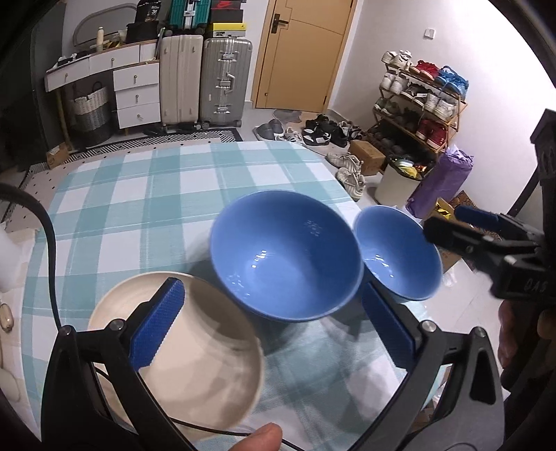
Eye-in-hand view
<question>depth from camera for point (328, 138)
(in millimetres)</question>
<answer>2052 millimetres</answer>
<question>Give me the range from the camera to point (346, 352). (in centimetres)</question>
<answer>27.3 centimetres</answer>
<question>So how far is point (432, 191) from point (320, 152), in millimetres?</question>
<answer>1114 millimetres</answer>
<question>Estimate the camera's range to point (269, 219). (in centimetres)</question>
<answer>34.6 centimetres</answer>
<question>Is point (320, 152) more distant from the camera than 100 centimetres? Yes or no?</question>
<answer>Yes</answer>
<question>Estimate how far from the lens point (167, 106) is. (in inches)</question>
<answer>63.9 inches</answer>
